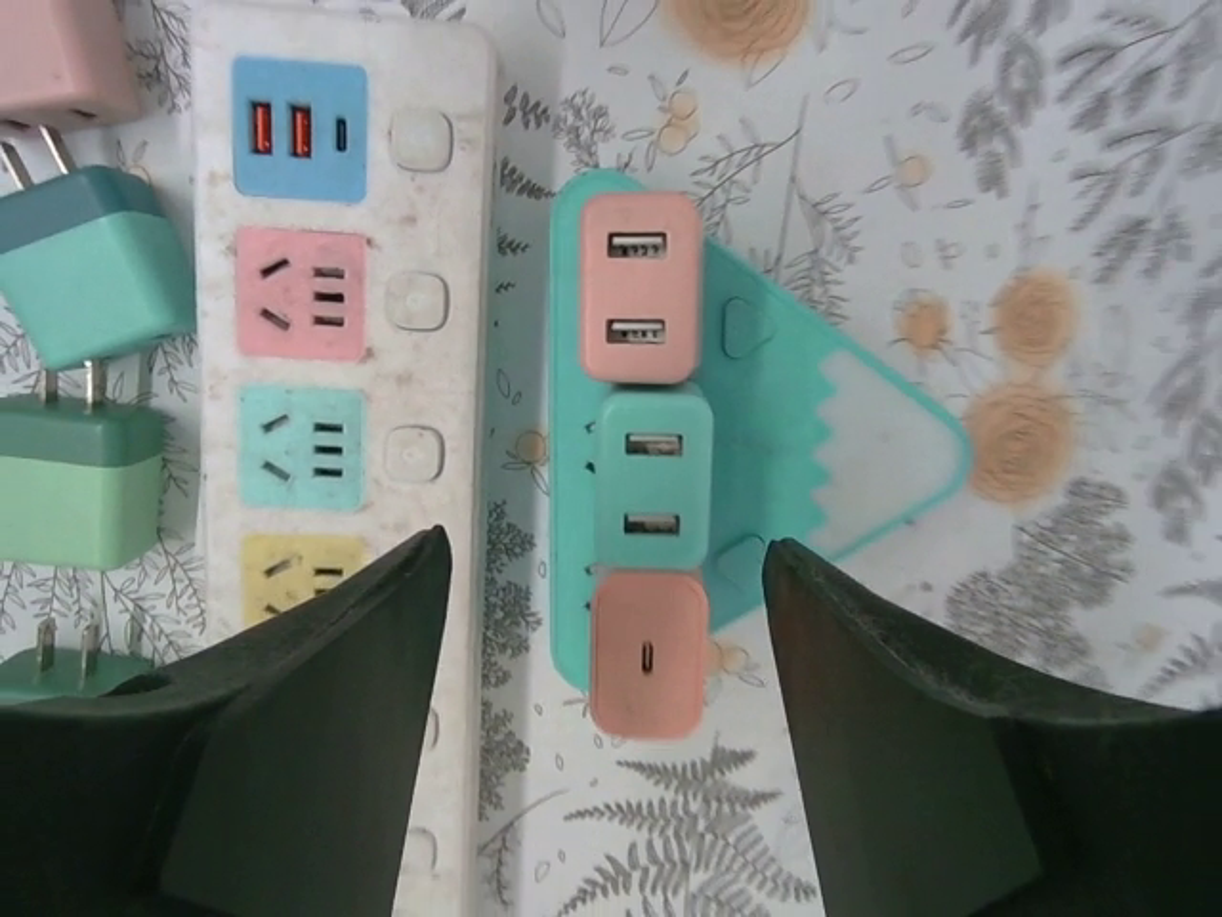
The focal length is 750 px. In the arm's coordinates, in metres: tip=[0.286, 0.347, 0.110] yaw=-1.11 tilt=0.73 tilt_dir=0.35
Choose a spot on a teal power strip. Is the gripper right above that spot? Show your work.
Teal power strip: pixel (760, 381)
Spot straight below the gripper: (598, 529)
Gap right in the image ~ 0.046 m
Gap up in the image ~ 0.031 m
Image right, in the arm's axes = (cos(yaw), sin(yaw)) = (cos(-1.11), sin(-1.11)) = (0.445, -0.896)
Image up, in the arm's axes = (-sin(yaw), cos(yaw)) = (0.896, 0.445)
Move = gap right * image right + gap up * image up = 0.046 * (0.445, -0.896) + 0.031 * (0.896, 0.445) = (0.048, -0.027) m
Goal = tip + move = (0.286, 0.347) + (0.048, -0.027) = (0.334, 0.320) m
Length of the move = sqrt(0.048**2 + (-0.027)**2) = 0.055 m
Lined up (within 0.02 m)? 0.055 >= 0.02, so no
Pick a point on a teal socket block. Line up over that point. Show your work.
Teal socket block: pixel (655, 430)
Spot straight below the gripper: (598, 529)
Gap right in the image ~ 0.012 m
Gap up in the image ~ 0.022 m
Image right, in the arm's axes = (cos(yaw), sin(yaw)) = (cos(-1.11), sin(-1.11)) = (0.445, -0.896)
Image up, in the arm's axes = (-sin(yaw), cos(yaw)) = (0.896, 0.445)
Move = gap right * image right + gap up * image up = 0.012 * (0.445, -0.896) + 0.022 * (0.896, 0.445) = (0.025, -0.001) m
Goal = tip + move = (0.286, 0.347) + (0.025, -0.001) = (0.311, 0.346) m
Length of the move = sqrt(0.025**2 + (-0.001)**2) = 0.025 m
Lined up already (within 0.02 m)? 0.025 >= 0.02, so no
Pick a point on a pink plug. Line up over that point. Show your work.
Pink plug: pixel (642, 239)
Spot straight below the gripper: (598, 529)
Gap right in the image ~ 0.008 m
Gap up in the image ~ 0.062 m
Image right, in the arm's axes = (cos(yaw), sin(yaw)) = (cos(-1.11), sin(-1.11)) = (0.445, -0.896)
Image up, in the arm's axes = (-sin(yaw), cos(yaw)) = (0.896, 0.445)
Move = gap right * image right + gap up * image up = 0.008 * (0.445, -0.896) + 0.062 * (0.896, 0.445) = (0.059, 0.020) m
Goal = tip + move = (0.286, 0.347) + (0.059, 0.020) = (0.345, 0.367) m
Length of the move = sqrt(0.059**2 + 0.020**2) = 0.062 m
Lined up already (within 0.02 m)? 0.062 >= 0.02, so no
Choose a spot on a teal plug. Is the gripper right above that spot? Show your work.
Teal plug: pixel (96, 268)
Spot straight below the gripper: (598, 529)
Gap right in the image ~ -0.131 m
Gap up in the image ~ 0.060 m
Image right, in the arm's axes = (cos(yaw), sin(yaw)) = (cos(-1.11), sin(-1.11)) = (0.445, -0.896)
Image up, in the arm's axes = (-sin(yaw), cos(yaw)) = (0.896, 0.445)
Move = gap right * image right + gap up * image up = -0.131 * (0.445, -0.896) + 0.060 * (0.896, 0.445) = (-0.005, 0.144) m
Goal = tip + move = (0.286, 0.347) + (-0.005, 0.144) = (0.281, 0.491) m
Length of the move = sqrt((-0.005)**2 + 0.144**2) = 0.144 m
Lined up (within 0.02 m)? 0.144 >= 0.02, so no
